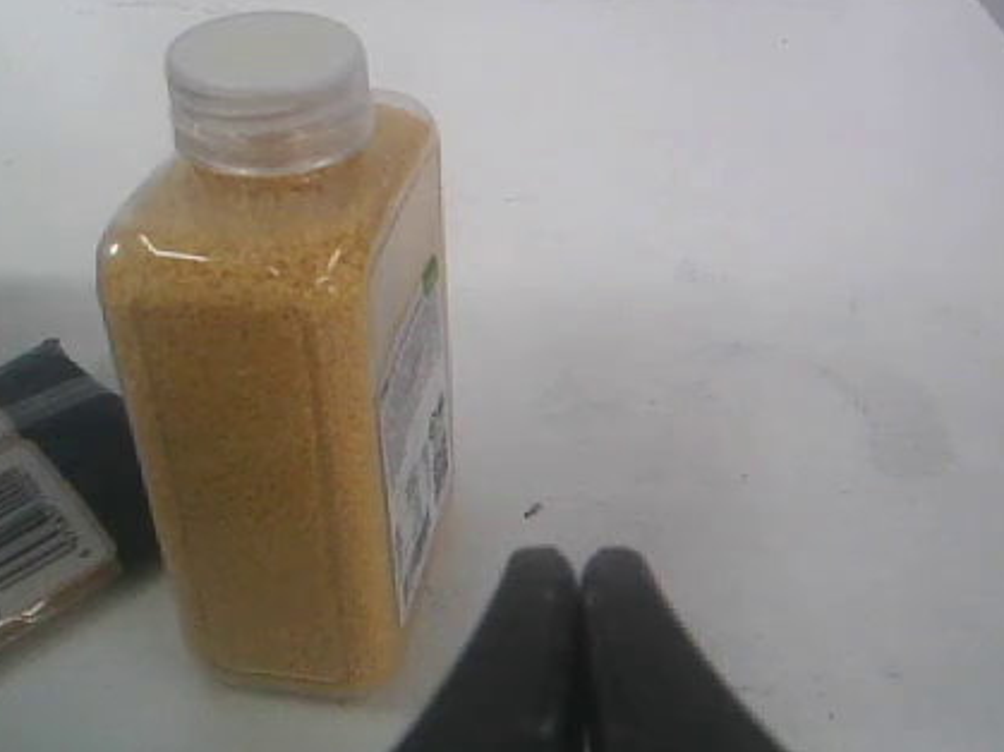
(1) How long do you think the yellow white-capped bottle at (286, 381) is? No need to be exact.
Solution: about 165 mm
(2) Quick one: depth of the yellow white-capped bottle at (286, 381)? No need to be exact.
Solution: about 241 mm
